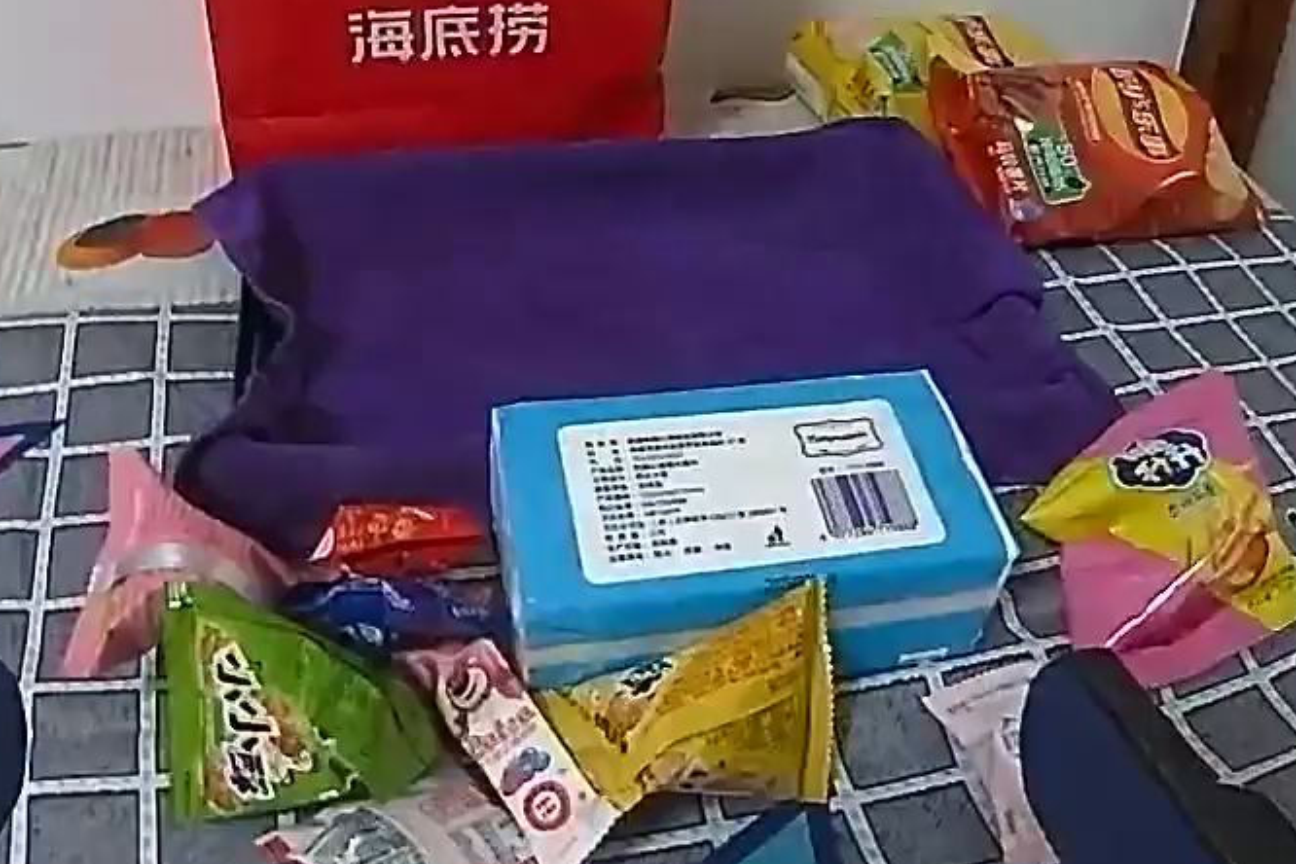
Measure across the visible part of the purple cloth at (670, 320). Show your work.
True span ≈ 33.0 cm
Endpoints: (267, 360), (1040, 285)
Apparent span = √((1040 − 267)² + (360 − 285)²) = 777 px
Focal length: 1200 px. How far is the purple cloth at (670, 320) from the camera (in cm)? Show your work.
Depth = focal length × true span / apparent span = 1200 × 33.0 / 777 = 51.0 cm
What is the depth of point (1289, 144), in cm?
75.2
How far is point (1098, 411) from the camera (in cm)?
43.6
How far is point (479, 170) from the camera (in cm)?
57.0
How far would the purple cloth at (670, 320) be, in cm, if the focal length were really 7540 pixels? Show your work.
Depth = focal length × true span / apparent span = 7540 × 33.0 / 777 = 320.2 cm
